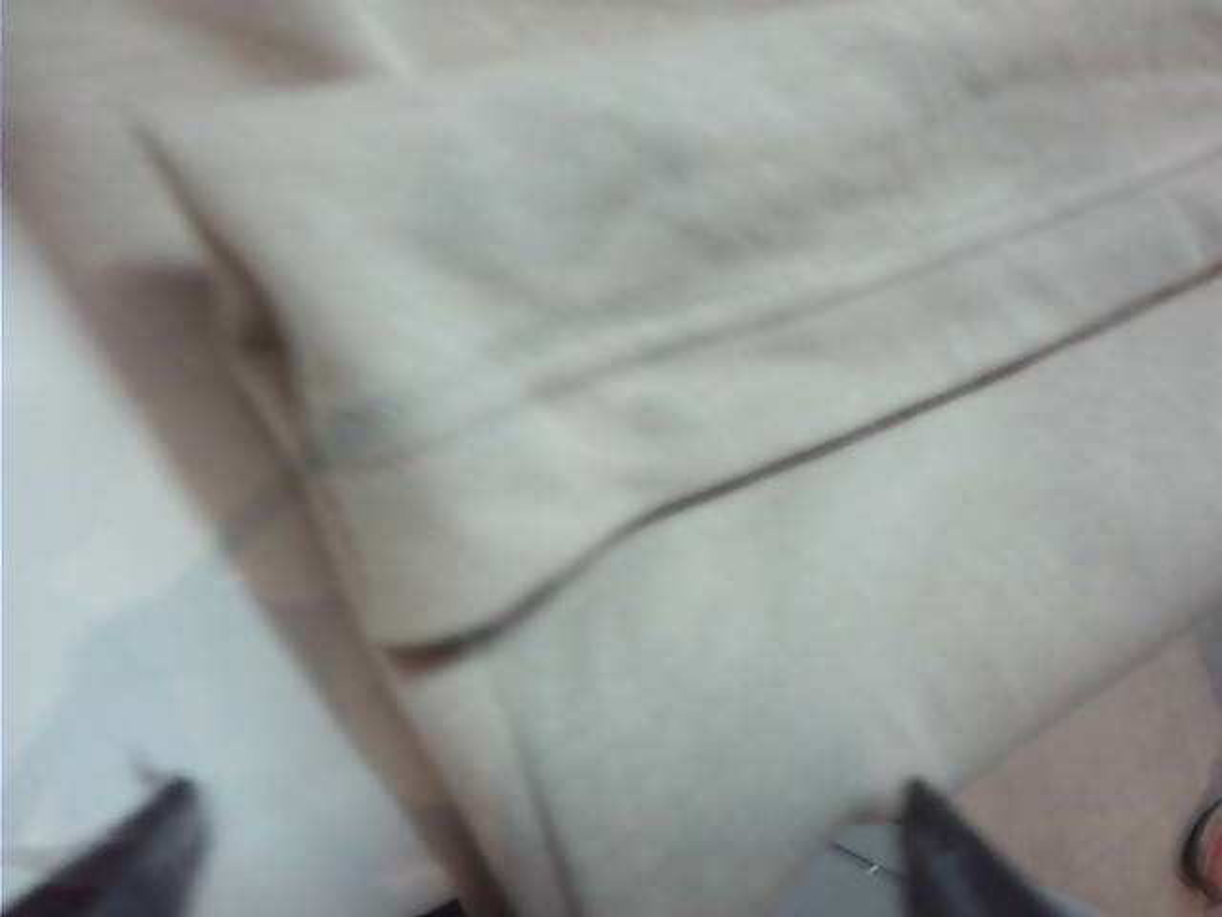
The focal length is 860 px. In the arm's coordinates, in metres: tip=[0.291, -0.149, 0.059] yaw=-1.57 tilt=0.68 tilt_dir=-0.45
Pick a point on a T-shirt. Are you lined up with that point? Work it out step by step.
T-shirt: at (764, 411)
Going straight down, the gripper lands at: (517, 777)
Error right in the picture ≈ 0.039 m
Error up in the picture ≈ 0.050 m
Picture right, in the arm's axes = (cos(yaw), sin(yaw)) = (cos(-1.57), sin(-1.57)) = (0.001, -1.000)
Picture up, in the arm's axes = (-sin(yaw), cos(yaw)) = (1.000, 0.001)
Move = error right · picture right + error up · picture up = 0.039 · (0.001, -1.000) + 0.050 · (1.000, 0.001) = (0.050, -0.039) m
Target = tip + move = (0.291, -0.149) + (0.050, -0.039) = (0.341, -0.188) m
Distance to move = √(0.050² + (-0.039)²) = 0.063 m
Lined up (within 0.02 m)? 0.063 ≥ 0.02, so no
